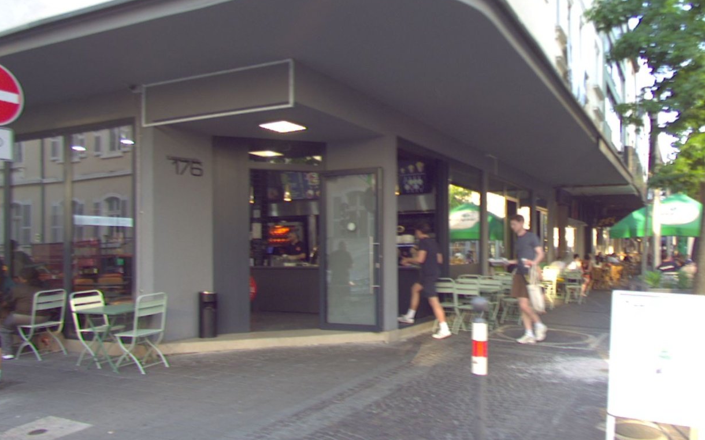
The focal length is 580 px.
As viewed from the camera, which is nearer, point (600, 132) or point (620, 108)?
point (620, 108)

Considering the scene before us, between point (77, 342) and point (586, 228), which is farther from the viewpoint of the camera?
point (586, 228)

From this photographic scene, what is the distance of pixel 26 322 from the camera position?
8.01 metres

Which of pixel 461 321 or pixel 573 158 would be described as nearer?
pixel 461 321

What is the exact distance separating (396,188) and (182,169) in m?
2.94

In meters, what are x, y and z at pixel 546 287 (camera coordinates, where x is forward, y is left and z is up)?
(8.09, -2.82, -0.96)

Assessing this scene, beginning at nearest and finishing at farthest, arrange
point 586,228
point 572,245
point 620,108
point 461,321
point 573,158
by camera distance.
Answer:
point 620,108 < point 461,321 < point 573,158 < point 572,245 < point 586,228

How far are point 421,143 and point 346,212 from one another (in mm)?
1801

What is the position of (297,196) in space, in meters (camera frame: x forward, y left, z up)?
(13.35, 1.20, 0.51)

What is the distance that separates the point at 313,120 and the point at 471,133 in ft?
12.3

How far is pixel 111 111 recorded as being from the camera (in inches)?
318

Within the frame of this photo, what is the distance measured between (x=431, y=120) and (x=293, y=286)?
4248 mm

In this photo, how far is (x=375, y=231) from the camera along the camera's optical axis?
8490mm

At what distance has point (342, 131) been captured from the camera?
8255mm

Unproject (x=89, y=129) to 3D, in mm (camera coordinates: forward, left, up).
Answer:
(8382, 3529, 1190)

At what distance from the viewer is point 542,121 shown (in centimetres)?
930

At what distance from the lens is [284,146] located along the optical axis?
9.37m

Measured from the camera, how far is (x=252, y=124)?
26.0ft

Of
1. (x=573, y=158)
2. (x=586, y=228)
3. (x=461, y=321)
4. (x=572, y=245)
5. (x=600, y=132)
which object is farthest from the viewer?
(x=586, y=228)

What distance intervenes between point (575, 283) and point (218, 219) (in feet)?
38.3

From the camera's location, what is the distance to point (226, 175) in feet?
28.1

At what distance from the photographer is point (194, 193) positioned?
826 centimetres

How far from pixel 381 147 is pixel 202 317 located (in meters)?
3.38
